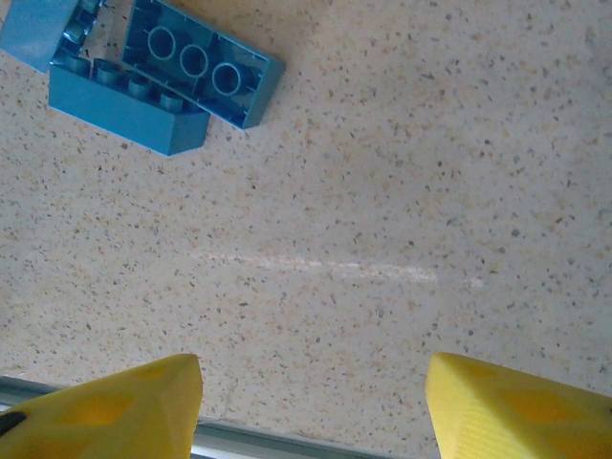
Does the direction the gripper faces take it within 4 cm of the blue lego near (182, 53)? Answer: No.
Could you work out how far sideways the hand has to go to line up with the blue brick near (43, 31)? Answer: About 11.5 cm left, I think.
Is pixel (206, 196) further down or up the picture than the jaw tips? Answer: Pixel (206, 196) is further up in the picture.
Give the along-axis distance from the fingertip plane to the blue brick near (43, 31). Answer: 11.2 cm along the approach axis.
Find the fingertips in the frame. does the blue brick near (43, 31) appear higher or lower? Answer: In the frame, the blue brick near (43, 31) appears higher than the fingertips.
